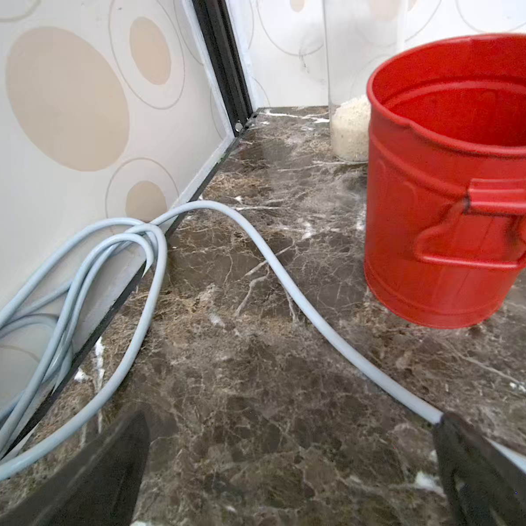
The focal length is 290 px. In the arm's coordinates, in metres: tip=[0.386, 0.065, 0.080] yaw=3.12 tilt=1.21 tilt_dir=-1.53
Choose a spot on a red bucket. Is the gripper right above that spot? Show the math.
Red bucket: pixel (480, 182)
Spot straight below the gripper: (310, 471)
Offset right in the image ≈ 0.074 m
Offset up in the image ≈ 0.062 m
Image right, in the arm's axes = (cos(yaw), sin(yaw)) = (cos(3.12), sin(3.12)) = (-1.000, 0.022)
Image up, in the arm's axes = (-sin(yaw), cos(yaw)) = (-0.022, -1.000)
Move = offset right × image right + offset up × image up = 0.074 × (-1.000, 0.022) + 0.062 × (-0.022, -1.000) = (-0.075, -0.060) m
New position = tip + move = (0.386, 0.065) + (-0.075, -0.060) = (0.311, 0.005) m
Length of the move = √((-0.075)² + (-0.060)²) = 0.096 m
Lined up (within 0.02 m)? 0.096 ≥ 0.02, so no
